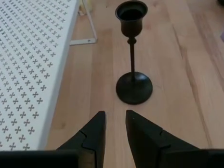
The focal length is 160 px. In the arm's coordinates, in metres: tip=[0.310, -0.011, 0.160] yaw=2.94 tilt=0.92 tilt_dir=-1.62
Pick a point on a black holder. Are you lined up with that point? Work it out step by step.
Black holder: pixel (133, 57)
Spot straight below the gripper: (126, 155)
Gap right in the image ≈ 0.025 m
Gap up in the image ≈ 0.111 m
Image right, in the arm's axes = (cos(yaw), sin(yaw)) = (cos(2.94), sin(2.94)) = (-0.980, 0.200)
Image up, in the arm's axes = (-sin(yaw), cos(yaw)) = (-0.200, -0.980)
Move = gap right · image right + gap up · image up = 0.025 · (-0.980, 0.200) + 0.111 · (-0.200, -0.980) = (-0.047, -0.104) m
Goal = tip + move = (0.310, -0.011) + (-0.047, -0.104) = (0.263, -0.115) m
Distance to move = √((-0.047)² + (-0.104)²) = 0.114 m
Lined up (within 0.02 m)? 0.114 ≥ 0.02, so no
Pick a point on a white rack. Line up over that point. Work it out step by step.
White rack: pixel (7, 72)
Spot straight below the gripper: (126, 155)
Gap right in the image ≈ -0.141 m
Gap up in the image ≈ 0.085 m
Image right, in the arm's axes = (cos(yaw), sin(yaw)) = (cos(2.94), sin(2.94)) = (-0.980, 0.200)
Image up, in the arm's axes = (-sin(yaw), cos(yaw)) = (-0.200, -0.980)
Move = gap right · image right + gap up · image up = -0.141 · (-0.980, 0.200) + 0.085 · (-0.200, -0.980) = (0.121, -0.112) m
Goal = tip + move = (0.310, -0.011) + (0.121, -0.112) = (0.431, -0.123) m
Distance to move = √(0.121² + (-0.112)²) = 0.165 m
Lined up already (within 0.02 m)? 0.165 ≥ 0.02, so no
